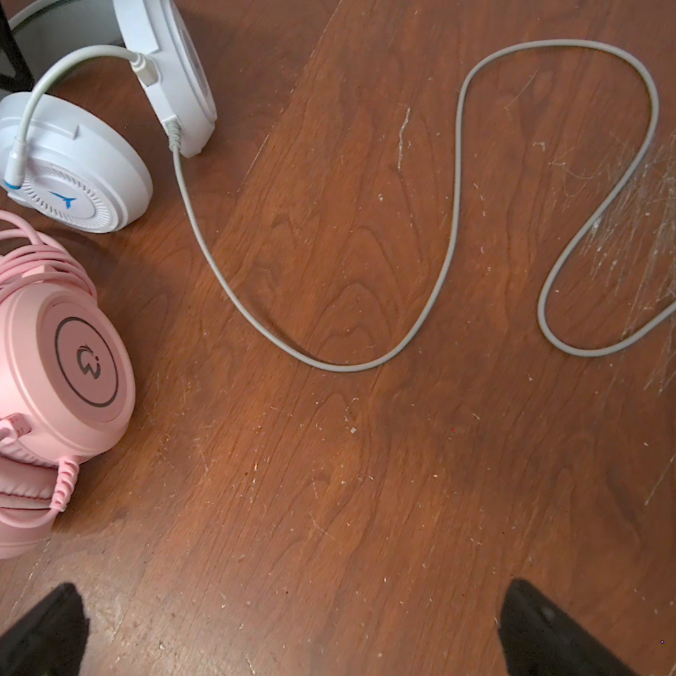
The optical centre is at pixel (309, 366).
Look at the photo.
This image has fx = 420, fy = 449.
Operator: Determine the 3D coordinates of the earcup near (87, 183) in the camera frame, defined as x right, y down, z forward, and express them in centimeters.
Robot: -12.6, -10.7, 26.5
